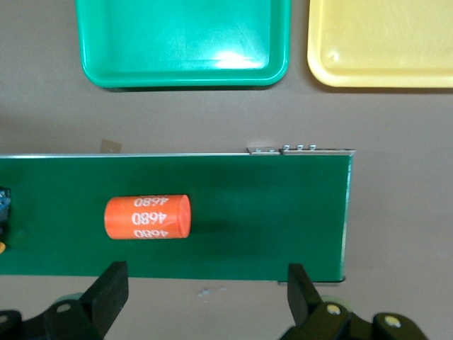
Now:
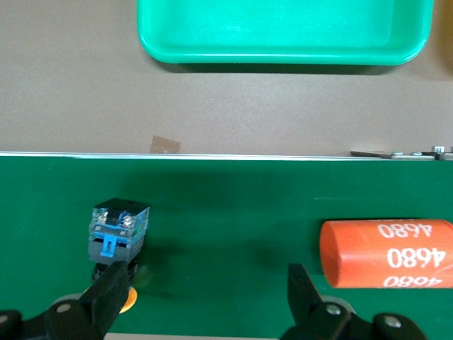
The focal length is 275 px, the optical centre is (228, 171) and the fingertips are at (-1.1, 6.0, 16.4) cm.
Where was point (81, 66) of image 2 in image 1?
[45, 88]
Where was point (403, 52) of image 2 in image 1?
[270, 75]
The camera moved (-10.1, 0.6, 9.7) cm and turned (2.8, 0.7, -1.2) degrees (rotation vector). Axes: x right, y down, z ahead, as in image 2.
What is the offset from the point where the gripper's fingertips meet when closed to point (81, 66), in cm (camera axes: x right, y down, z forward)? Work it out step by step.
In image 1: (45, 88)
Lens distortion: small
With the camera's turn undone = (45, 88) rotated by (-2.8, -0.7, 1.2) degrees = (44, 98)
Shift in x = 44 - 81 = -37 px
Pixels from centre = 44 - 228 = -184 px
Depth = (focal length * move right - pixels from centre * move ahead) / shift = (275 * (-10.1) - (-184) * 9.7) / (-37) = (-2777.5 - (-1784.8)) / (-37) = -992.7 / (-37) = 26.8 cm
Right of the camera ≈ -14.5 cm
Down from the camera ≈ -10.3 cm
From the fingertips = (right, down, depth) - fingertips = (-14.5, -10.3, 26.8) - (-1.1, 6.0, 16.4) = (-13.4, -16.3, 10.4) cm
Between the fingers? no
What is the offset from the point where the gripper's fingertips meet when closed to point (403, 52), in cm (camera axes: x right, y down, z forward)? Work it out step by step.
In image 1: (270, 75)
Lens distortion: small
With the camera's turn undone = (270, 75) rotated by (-2.8, -0.7, 1.2) degrees = (268, 91)
Shift in x = 268 - 403 = -135 px
Pixels from centre = 268 - 228 = 40 px
Depth = (focal length * move right - pixels from centre * move ahead) / shift = (275 * (-10.1) - 40 * 9.7) / (-135) = (-2777.5 - 388) / (-135) = -3165.5 / (-135) = 23.4 cm
Right of the camera ≈ 15.0 cm
Down from the camera ≈ -10.3 cm
From the fingertips = (right, down, depth) - fingertips = (15.0, -10.3, 23.4) - (-1.1, 6.0, 16.4) = (16.1, -16.3, 7.0) cm
Between the fingers? no
